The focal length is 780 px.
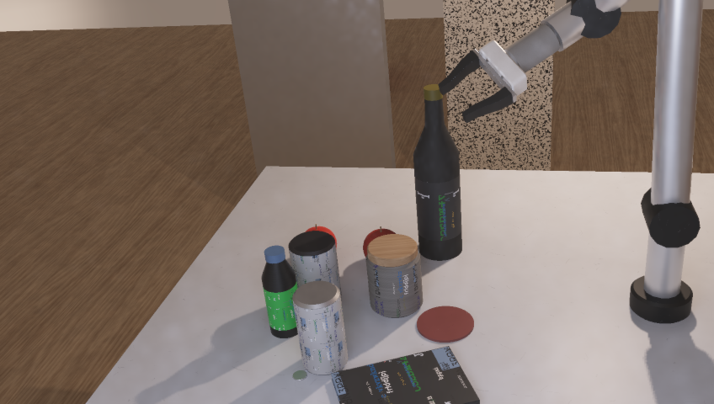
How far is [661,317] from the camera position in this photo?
1.123m

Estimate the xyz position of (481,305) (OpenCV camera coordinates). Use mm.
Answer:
(194, 162, 1211)

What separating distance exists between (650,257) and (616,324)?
0.365ft

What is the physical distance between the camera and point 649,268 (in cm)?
112.3

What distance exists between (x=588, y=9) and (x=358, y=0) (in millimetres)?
1555

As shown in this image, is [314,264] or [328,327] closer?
[328,327]

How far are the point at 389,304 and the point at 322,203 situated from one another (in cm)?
43.2

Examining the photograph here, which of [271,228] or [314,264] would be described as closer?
[314,264]

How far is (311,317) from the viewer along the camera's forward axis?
104.8cm

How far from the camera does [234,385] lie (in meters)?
1.096

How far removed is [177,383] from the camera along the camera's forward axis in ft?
3.650

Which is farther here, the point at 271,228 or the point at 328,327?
the point at 271,228

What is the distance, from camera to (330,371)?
3.581 feet

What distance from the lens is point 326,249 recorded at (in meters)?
1.195

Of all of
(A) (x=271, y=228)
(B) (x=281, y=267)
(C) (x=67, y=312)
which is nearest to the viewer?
(B) (x=281, y=267)

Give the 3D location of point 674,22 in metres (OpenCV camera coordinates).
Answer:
(0.387, -0.220, 0.948)

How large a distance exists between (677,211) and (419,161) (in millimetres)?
403

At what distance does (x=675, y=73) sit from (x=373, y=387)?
0.565 meters

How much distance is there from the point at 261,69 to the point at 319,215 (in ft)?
4.281

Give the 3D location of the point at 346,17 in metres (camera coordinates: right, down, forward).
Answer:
(-0.035, -0.607, 2.550)

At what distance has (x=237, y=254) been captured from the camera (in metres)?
1.420

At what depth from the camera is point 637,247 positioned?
131.7 cm

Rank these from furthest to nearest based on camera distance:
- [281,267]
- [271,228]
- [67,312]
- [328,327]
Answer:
[67,312]
[271,228]
[281,267]
[328,327]
